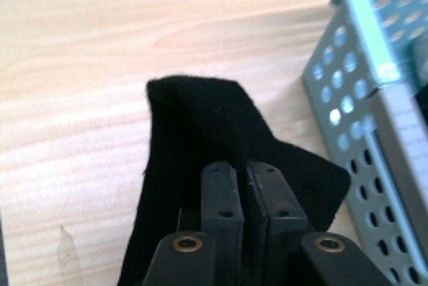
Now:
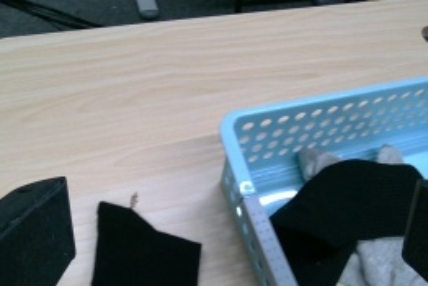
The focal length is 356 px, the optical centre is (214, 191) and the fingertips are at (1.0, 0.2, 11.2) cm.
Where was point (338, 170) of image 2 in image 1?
out of view
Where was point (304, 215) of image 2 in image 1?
out of view
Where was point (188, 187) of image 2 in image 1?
[257, 81]
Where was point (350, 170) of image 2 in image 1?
out of view
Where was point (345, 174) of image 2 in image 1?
out of view
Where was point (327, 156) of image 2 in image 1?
out of view
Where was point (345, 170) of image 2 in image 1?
out of view
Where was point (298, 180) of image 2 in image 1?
[411, 80]
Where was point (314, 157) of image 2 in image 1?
out of view
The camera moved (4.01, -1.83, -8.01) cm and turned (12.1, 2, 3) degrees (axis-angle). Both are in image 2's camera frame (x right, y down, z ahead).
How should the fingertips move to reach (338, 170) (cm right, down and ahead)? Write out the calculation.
In image 1: out of view, so can't triangulate
Depth: about 30.2 cm
Right of the camera = (x - centre x) * depth / focal length = (338 - 214) * 30.2 / 356 = 10.5 cm
Down from the camera = (y - centre y) * depth / focal length = (170 - 191) * 30.2 / 356 = -1.8 cm
Offset = (right, down, depth) - fingertips = (10.5, -1.8, 30.2) - (1.0, 0.2, 11.2) = (9.5, -2.0, 19.0) cm
Is that point where the fingertips would close? no
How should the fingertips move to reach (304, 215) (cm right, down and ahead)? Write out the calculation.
In image 1: out of view, so can't triangulate
Depth: about 26.2 cm
Right of the camera = (x - centre x) * depth / focal length = (304 - 214) * 26.2 / 356 = 6.6 cm
Down from the camera = (y - centre y) * depth / focal length = (215 - 191) * 26.2 / 356 = 1.8 cm
Offset = (right, down, depth) - fingertips = (6.6, 1.8, 26.2) - (1.0, 0.2, 11.2) = (5.6, 1.6, 15.0) cm
Is that point where the fingertips would close? no
